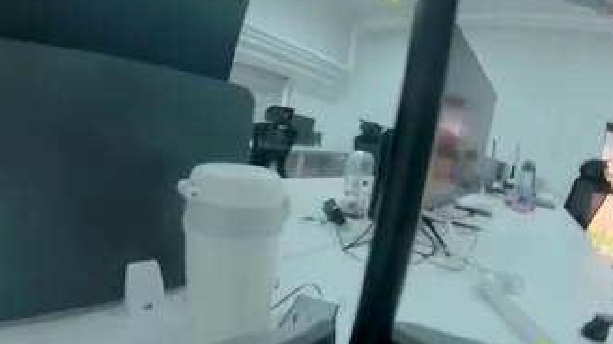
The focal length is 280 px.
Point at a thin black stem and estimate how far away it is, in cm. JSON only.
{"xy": [399, 150], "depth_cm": 6.9}
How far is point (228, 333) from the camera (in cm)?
20.8
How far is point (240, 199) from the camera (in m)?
0.187
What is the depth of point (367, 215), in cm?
77.4
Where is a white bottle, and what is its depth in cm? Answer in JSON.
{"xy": [236, 242], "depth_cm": 19.1}
